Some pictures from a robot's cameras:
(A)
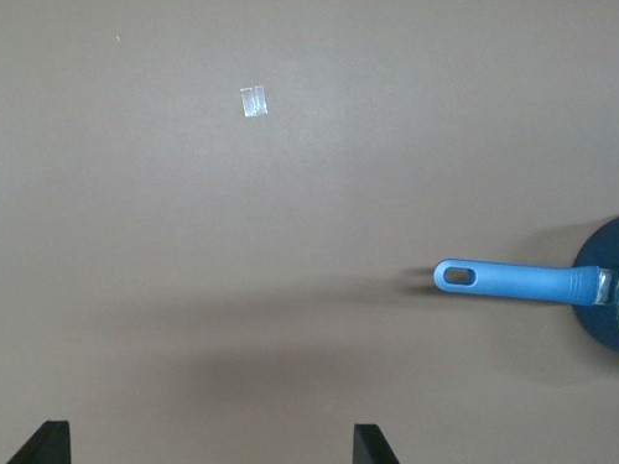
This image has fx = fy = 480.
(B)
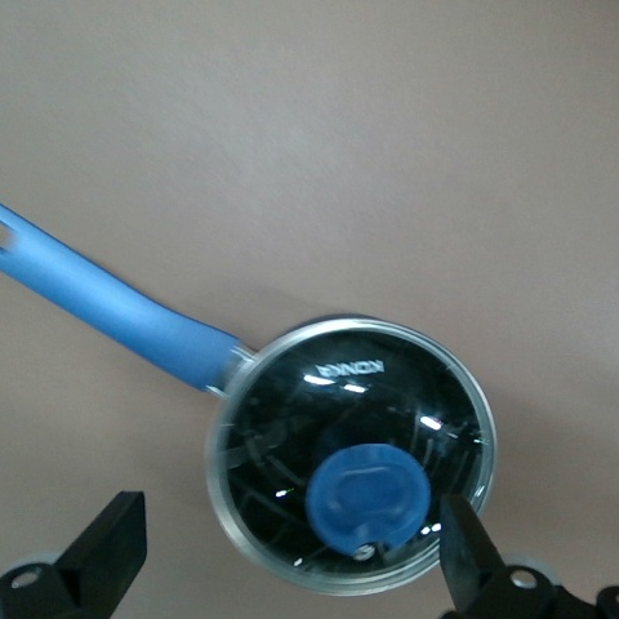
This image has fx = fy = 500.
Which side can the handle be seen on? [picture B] left
